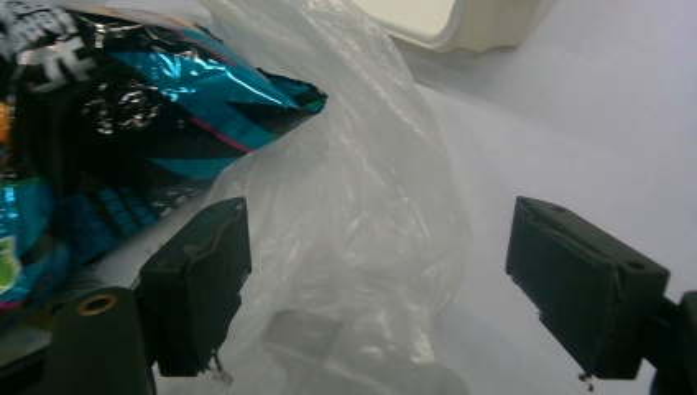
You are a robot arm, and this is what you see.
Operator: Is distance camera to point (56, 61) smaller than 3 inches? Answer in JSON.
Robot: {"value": false}
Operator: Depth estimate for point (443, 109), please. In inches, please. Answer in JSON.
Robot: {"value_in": 7.8}
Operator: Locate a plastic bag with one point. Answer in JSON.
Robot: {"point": [370, 223]}
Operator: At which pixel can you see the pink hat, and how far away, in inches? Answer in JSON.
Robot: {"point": null, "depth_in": null}
